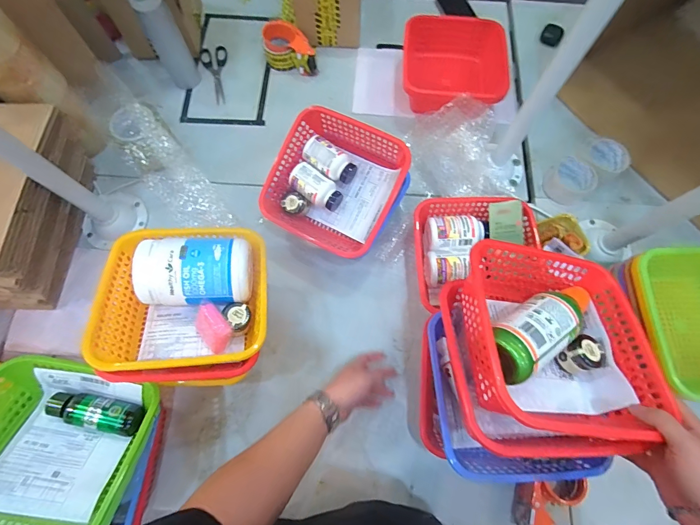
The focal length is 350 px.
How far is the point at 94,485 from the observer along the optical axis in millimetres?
473

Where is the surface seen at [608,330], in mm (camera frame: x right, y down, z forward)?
(339, 89, 459)

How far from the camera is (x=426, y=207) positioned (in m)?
0.664

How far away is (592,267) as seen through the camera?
47.8 cm

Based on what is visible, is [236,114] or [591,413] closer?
[591,413]

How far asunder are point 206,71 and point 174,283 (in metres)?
0.637

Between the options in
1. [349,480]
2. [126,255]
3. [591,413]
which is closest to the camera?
[591,413]

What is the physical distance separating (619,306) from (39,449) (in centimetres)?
81.0

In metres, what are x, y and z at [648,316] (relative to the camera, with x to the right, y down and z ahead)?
(0.441, 0.080, 0.519)

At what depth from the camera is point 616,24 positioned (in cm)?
81.7

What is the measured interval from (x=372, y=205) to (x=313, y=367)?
0.324m

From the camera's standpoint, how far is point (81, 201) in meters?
0.655

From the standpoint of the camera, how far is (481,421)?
444mm

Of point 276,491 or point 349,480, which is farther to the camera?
point 349,480

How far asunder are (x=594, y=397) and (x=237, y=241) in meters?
0.526

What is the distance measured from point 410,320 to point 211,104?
0.686 meters

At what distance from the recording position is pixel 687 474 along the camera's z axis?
1.090 ft

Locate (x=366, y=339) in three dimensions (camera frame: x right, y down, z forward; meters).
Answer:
(0.031, 0.145, 0.656)

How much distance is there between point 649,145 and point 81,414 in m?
1.240

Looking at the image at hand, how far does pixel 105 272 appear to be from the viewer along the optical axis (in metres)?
0.495

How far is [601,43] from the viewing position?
2.781 ft

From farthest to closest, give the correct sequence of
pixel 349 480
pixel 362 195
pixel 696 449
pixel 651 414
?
pixel 362 195 → pixel 349 480 → pixel 651 414 → pixel 696 449

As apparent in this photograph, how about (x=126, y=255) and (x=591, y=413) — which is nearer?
(x=591, y=413)
